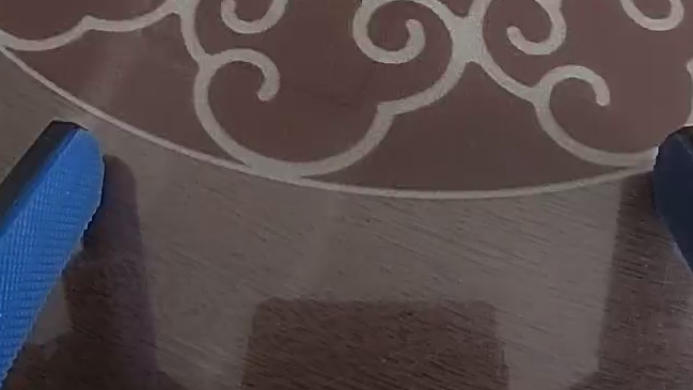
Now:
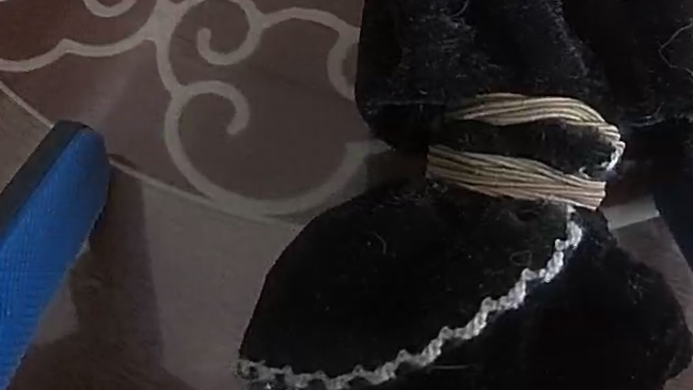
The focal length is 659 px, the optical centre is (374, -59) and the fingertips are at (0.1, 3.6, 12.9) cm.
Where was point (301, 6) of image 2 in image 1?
out of view
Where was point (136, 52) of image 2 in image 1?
[160, 26]
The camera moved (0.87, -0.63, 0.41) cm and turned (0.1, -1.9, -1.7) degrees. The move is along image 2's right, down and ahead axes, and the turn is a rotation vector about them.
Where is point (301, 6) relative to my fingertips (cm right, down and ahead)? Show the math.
Same point in image 1: out of view, so can't triangulate
Estimated depth ≈ 13.4 cm
Right of the camera = (x − centre x) × depth / focal length = (301 − 374) × 13.4 / 659 = -1.5 cm
Down from the camera = (y − centre y) × depth / focal length = (6 − (-59)) × 13.4 / 659 = 1.3 cm
From the fingertips = (right, down, depth) − fingertips = (-1.5, 1.3, 13.4) − (0.1, 3.6, 12.9) = (-1.6, -2.3, 0.5) cm
Between the fingers? no
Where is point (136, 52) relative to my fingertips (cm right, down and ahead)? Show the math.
Same point in image 1: (160, 26)
Lens distortion: too large to triangulate
Estimated depth ≈ 12.8 cm
Right of the camera ≈ -4.9 cm
Down from the camera ≈ 2.3 cm
From the fingertips = (right, down, depth) − fingertips = (-4.9, 2.3, 12.8) − (0.1, 3.6, 12.9) = (-5.0, -1.3, -0.1) cm
Between the fingers? no
